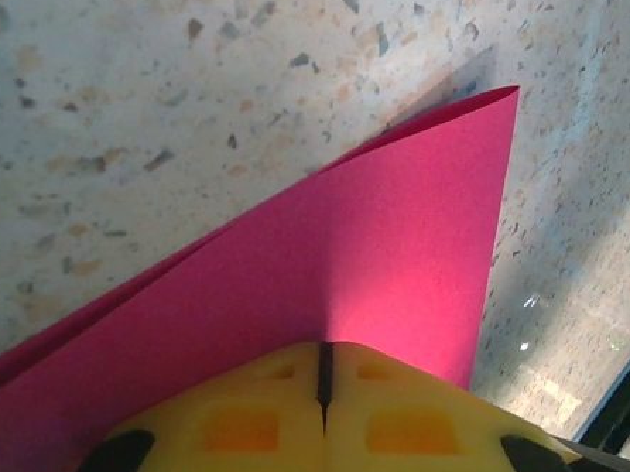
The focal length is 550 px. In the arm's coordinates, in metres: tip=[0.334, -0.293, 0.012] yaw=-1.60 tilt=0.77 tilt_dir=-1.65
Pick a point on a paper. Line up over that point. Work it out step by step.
Paper: at (360, 242)
Going straight down, the gripper lands at: (312, 361)
Offset right in the picture ≈ 0.008 m
Offset up in the picture ≈ 0.022 m
Picture right, in the arm's axes = (cos(yaw), sin(yaw)) = (cos(-1.60), sin(-1.60)) = (-0.029, -1.000)
Picture up, in the arm's axes = (-sin(yaw), cos(yaw)) = (1.000, -0.029)
Move = offset right · picture right + offset up · picture up = 0.008 · (-0.029, -1.000) + 0.022 · (1.000, -0.029) = (0.022, -0.009) m
Goal = tip + move = (0.334, -0.293) + (0.022, -0.009) = (0.356, -0.302) m
Length of the move = √(0.022² + (-0.009)²) = 0.024 m
Lined up before moving (within 0.02 m)? 0.024 ≥ 0.02, so no
